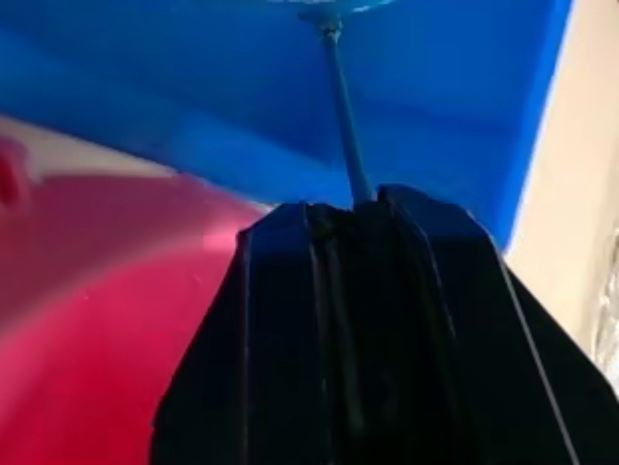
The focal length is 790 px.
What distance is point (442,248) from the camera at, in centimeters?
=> About 7.3 centimeters from the camera.
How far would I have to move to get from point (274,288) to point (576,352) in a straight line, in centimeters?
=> ~2.6 centimeters
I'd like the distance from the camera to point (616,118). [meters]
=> About 0.488 meters from the camera.
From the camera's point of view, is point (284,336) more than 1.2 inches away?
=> Yes.
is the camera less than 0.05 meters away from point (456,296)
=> No.
